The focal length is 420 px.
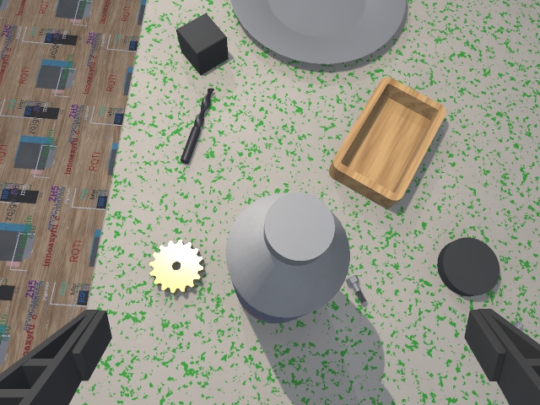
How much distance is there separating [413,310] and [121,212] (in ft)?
0.869

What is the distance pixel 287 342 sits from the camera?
1.115 ft

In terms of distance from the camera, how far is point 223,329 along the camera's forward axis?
34.1 centimetres

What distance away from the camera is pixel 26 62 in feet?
3.813

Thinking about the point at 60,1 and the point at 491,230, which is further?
the point at 60,1

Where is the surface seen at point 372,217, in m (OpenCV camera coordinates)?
(0.092, 0.013, 0.376)

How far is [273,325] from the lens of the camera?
0.344 meters

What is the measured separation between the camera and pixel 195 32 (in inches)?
15.27

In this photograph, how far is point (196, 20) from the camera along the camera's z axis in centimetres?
39.2

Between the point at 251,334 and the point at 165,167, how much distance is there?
16.5cm

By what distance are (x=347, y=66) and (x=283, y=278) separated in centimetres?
29.3

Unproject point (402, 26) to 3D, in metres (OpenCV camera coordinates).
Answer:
(0.140, -0.187, 0.442)

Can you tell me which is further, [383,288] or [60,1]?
[60,1]

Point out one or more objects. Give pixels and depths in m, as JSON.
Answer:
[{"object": "bottle", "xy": [293, 244], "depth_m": 0.174}, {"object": "bolt", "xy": [356, 288], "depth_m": 0.348}, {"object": "block", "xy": [202, 44], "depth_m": 0.384}, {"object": "gear", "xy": [169, 264], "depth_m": 0.343}, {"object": "tray", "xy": [387, 143], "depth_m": 0.396}, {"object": "cap", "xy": [468, 267], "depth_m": 0.353}]

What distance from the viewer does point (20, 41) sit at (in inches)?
46.52

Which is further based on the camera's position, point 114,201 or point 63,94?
point 63,94

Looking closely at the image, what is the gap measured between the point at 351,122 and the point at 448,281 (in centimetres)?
16.9

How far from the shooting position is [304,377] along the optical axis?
332mm
